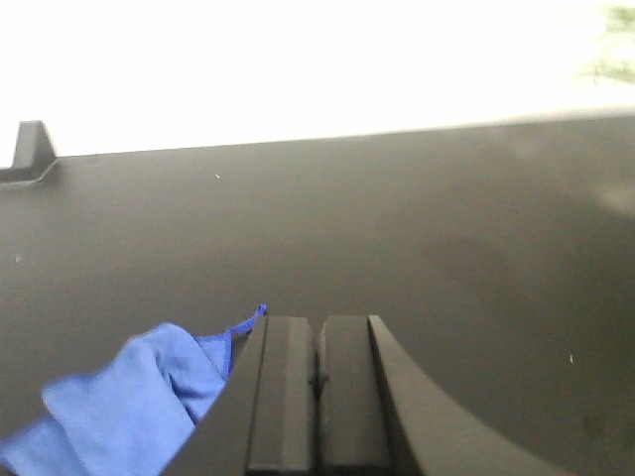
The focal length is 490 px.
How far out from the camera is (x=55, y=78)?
0.774 metres

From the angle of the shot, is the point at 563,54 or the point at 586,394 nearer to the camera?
the point at 586,394

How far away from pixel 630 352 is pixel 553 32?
0.590 metres

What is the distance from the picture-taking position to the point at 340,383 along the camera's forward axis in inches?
3.67

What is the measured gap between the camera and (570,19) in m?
0.809

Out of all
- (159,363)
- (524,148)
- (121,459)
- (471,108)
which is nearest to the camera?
(121,459)

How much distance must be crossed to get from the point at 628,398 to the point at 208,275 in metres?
0.406

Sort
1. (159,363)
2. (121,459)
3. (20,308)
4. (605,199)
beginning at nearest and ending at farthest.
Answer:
(121,459) < (159,363) < (20,308) < (605,199)

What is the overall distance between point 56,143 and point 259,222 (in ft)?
1.411

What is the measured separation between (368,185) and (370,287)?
0.755 ft

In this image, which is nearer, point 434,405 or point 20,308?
point 434,405

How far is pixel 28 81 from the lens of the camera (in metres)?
0.772

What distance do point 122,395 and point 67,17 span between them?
0.597 metres

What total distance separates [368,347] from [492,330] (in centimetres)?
39.2

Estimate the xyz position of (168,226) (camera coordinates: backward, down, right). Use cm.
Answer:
(-64.2, 0.6, -19.2)

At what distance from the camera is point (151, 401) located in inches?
14.17

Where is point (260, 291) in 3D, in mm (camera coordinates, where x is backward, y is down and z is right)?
(-522, 74, -59)

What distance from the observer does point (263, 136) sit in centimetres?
86.5

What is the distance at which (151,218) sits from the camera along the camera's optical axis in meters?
0.661

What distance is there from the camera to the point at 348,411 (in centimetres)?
8.7

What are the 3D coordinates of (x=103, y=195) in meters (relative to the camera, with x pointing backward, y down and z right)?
(-0.723, -0.038, -0.310)

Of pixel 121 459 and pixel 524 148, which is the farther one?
pixel 524 148

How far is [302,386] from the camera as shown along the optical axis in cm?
9.0
